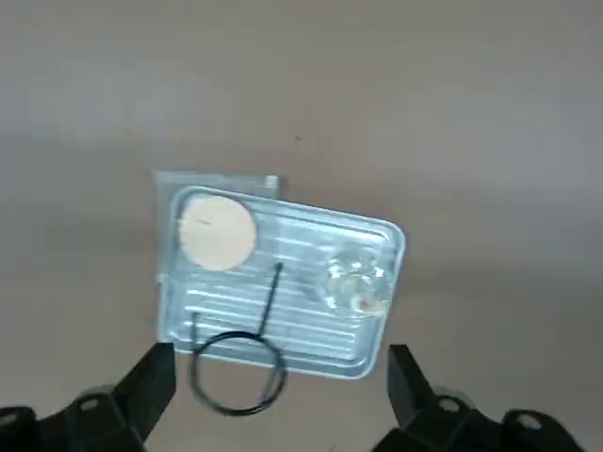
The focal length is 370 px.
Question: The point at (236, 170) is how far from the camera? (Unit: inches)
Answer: That's 15.8 inches.

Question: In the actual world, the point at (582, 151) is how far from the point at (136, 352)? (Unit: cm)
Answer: Close to 56.9 centimetres.

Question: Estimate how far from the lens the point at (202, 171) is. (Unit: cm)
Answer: Approximately 40.0 centimetres.

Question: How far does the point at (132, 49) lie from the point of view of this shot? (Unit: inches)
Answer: 14.6 inches, roughly.

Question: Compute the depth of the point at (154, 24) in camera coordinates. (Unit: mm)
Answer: Looks like 366 millimetres.

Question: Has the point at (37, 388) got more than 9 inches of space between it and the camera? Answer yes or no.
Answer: Yes.

